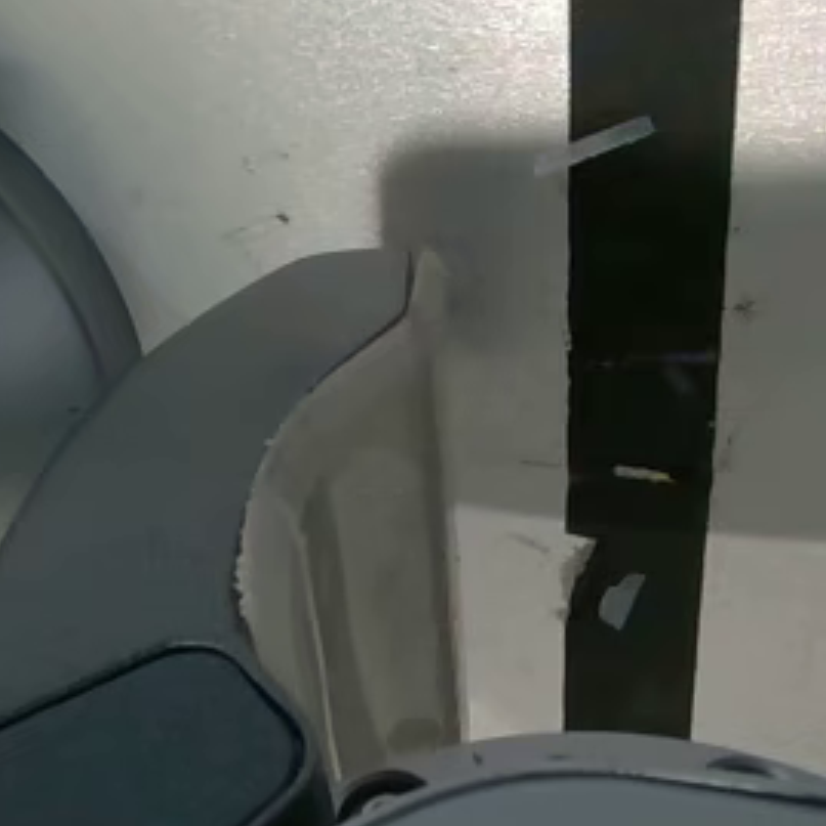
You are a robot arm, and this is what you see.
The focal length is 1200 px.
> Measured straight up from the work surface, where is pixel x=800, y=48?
It's 0.0 centimetres up.
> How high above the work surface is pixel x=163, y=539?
Its height is 8.8 centimetres.
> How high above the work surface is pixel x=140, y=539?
It's 8.8 centimetres up.
